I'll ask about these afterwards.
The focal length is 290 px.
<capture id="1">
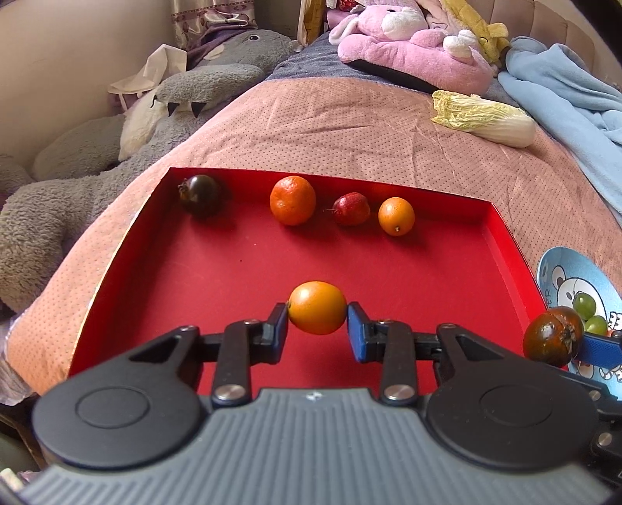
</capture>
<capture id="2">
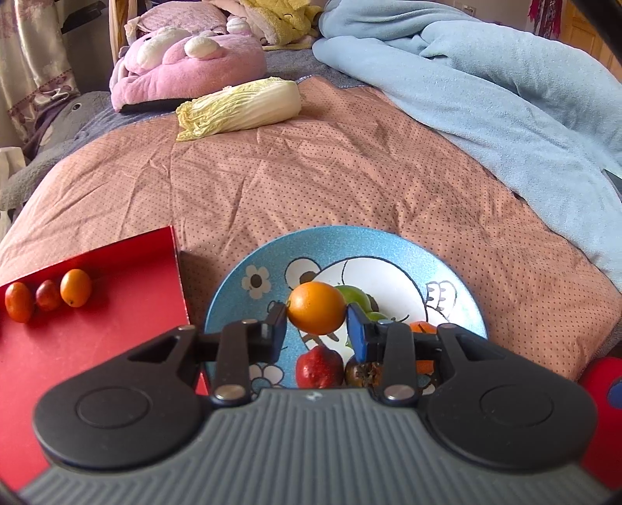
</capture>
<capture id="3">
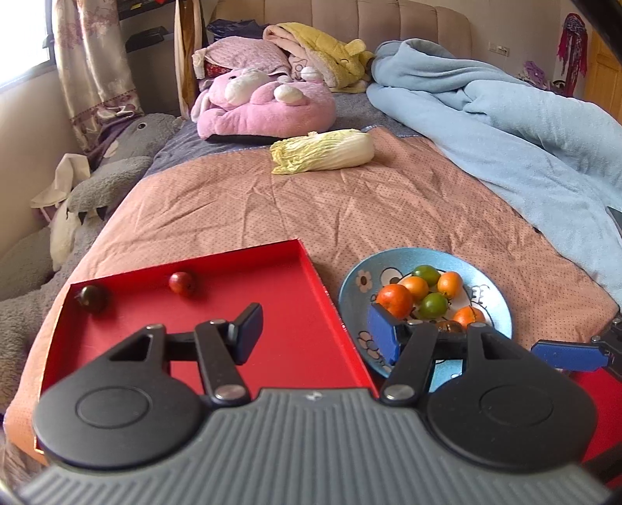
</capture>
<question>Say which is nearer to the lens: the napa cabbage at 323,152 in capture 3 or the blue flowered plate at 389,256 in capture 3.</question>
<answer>Should be the blue flowered plate.</answer>
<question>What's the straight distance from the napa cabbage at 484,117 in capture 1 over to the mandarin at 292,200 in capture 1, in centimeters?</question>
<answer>It comes to 40.4 cm.</answer>
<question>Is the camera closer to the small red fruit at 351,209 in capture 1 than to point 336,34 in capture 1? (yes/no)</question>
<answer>Yes</answer>
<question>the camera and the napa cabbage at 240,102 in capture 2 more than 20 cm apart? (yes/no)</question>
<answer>Yes</answer>
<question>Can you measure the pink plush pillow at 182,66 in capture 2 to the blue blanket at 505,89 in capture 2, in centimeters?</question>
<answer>Close to 59.2 cm.</answer>
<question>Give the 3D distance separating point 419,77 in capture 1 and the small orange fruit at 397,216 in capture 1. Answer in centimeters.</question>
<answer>42.9 cm or so.</answer>
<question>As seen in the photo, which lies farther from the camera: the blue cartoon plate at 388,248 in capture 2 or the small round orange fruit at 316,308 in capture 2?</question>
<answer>The blue cartoon plate sits farther back.</answer>
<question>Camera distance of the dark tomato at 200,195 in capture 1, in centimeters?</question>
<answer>I'd say 22.7 cm.</answer>
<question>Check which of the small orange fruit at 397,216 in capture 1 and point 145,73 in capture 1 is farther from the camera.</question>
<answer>Point 145,73 in capture 1 is farther.</answer>
